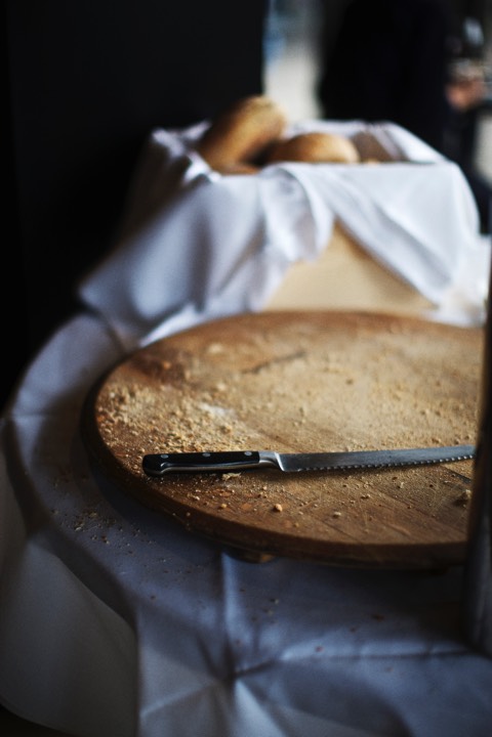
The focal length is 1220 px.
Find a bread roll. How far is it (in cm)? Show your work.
Pixel: (314, 148)
Endpoints: (268, 152), (356, 148)
Apparent size = sqrt((356 - 268)^2 + (152 - 148)^2) = 88 px
Actual size ≈ 12.8 cm
Distance = focal length * actual size / apparent size = 1220 * 12.8 / 88 = 177.5 cm
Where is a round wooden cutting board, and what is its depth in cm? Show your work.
Pixel: (300, 416)
Endpoints: (82, 416), (469, 443)
Apparent size = sqrt((469 - 82)^2 + (443 - 416)^2) = 388 px
Actual size ≈ 40.0 cm
Distance = focal length * actual size / apparent size = 1220 * 40.0 / 388 = 125.8 cm
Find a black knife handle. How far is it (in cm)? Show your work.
Pixel: (200, 462)
Endpoints: (141, 465), (259, 459)
Apparent size = sqrt((259 - 141)^2 + (465 - 459)^2) = 118 px
Actual size ≈ 10.9 cm
Distance = focal length * actual size / apparent size = 1220 * 10.9 / 118 = 112.7 cm
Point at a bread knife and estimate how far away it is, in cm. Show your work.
Pixel: (302, 461)
Endpoints: (142, 464), (472, 454)
Apparent size = sqrt((472 - 142)^2 + (464 - 454)^2) = 330 px
Actual size ≈ 30.6 cm
Distance = focal length * actual size / apparent size = 1220 * 30.6 / 330 = 113.1 cm
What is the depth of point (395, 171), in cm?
167.3
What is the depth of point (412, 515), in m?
1.073
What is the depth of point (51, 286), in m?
2.069
